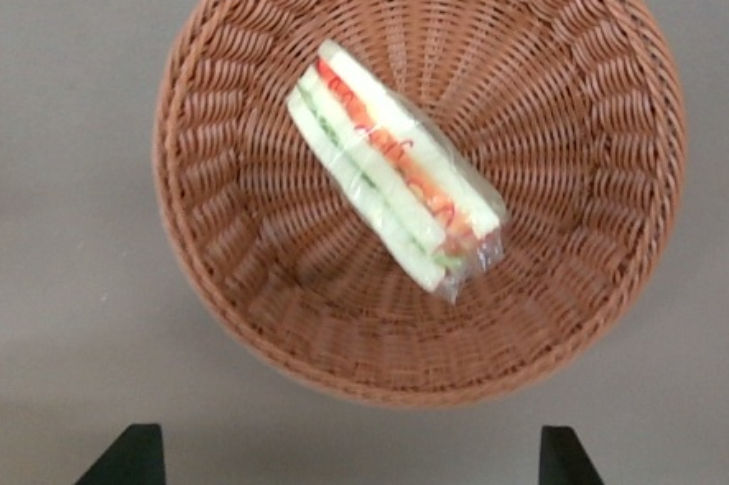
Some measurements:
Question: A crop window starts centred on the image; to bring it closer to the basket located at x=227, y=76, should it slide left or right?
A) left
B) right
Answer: A) left

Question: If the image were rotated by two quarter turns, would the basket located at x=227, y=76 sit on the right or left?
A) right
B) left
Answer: A) right

